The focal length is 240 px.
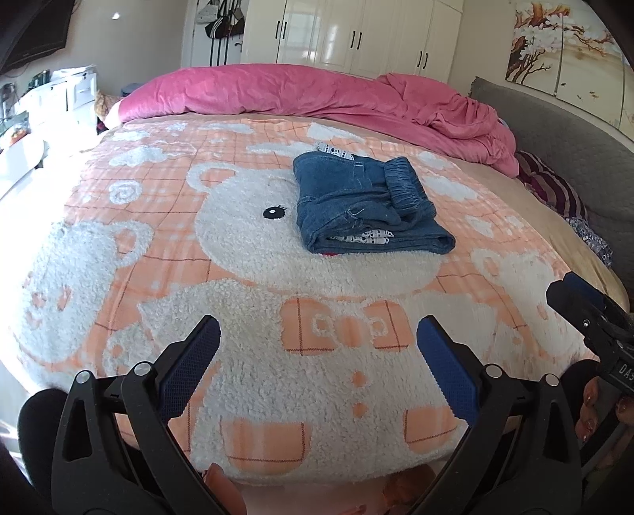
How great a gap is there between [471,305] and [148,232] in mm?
350

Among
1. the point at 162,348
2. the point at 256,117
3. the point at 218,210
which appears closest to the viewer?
the point at 162,348

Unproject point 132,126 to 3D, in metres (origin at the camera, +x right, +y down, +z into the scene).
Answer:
(-0.555, -0.384, 0.509)

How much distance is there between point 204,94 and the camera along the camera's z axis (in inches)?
25.18

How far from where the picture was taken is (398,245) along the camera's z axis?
0.259 m

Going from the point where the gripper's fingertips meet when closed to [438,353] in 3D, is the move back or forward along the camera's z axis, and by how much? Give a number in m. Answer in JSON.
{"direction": "back", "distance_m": 0.046}

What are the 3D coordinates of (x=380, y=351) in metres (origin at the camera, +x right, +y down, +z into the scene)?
(0.048, 0.073, 0.169)

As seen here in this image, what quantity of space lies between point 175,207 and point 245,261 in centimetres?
13.4

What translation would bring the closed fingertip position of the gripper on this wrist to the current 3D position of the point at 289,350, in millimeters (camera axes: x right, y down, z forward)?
(-19, 33, 30)

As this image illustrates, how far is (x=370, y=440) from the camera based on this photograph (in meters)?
0.127

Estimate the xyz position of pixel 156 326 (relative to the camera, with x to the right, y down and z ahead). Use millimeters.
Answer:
(-121, 55, 150)

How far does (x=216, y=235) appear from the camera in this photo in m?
0.234

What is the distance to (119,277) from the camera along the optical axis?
0.168 meters

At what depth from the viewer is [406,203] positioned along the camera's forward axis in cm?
25.4

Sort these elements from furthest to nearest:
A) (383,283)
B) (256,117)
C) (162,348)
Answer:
(256,117) → (383,283) → (162,348)

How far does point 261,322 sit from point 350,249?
0.392 ft

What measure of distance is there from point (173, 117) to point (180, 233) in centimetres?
68.5

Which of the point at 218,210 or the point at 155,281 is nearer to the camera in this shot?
the point at 155,281

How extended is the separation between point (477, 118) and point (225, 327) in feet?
3.593

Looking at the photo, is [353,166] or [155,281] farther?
[353,166]

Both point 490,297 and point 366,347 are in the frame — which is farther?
point 490,297

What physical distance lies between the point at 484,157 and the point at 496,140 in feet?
0.540

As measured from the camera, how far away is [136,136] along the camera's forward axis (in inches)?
17.36

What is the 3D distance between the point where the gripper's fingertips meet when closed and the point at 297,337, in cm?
4.7

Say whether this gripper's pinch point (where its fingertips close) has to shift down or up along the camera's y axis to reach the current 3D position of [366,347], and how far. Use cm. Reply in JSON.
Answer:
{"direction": "down", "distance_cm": 3.5}

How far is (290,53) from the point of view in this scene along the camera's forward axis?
6.262 ft
